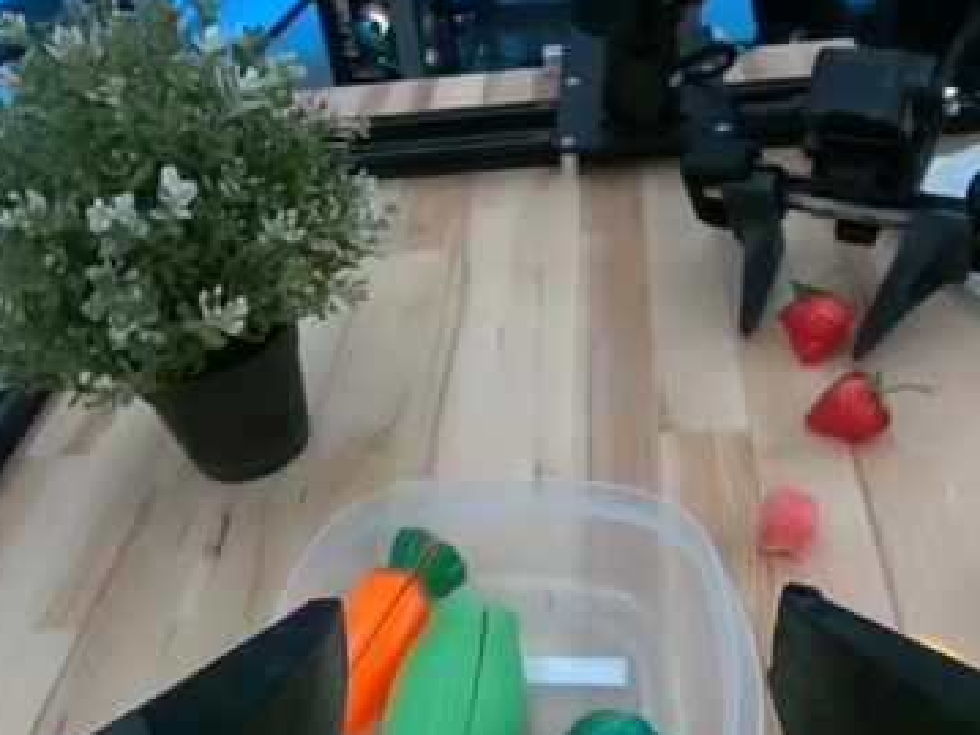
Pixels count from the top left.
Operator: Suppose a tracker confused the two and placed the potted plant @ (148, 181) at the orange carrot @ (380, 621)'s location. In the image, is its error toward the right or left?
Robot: right
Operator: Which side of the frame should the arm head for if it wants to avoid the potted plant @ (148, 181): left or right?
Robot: right
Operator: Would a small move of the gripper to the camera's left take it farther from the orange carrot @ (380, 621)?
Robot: no
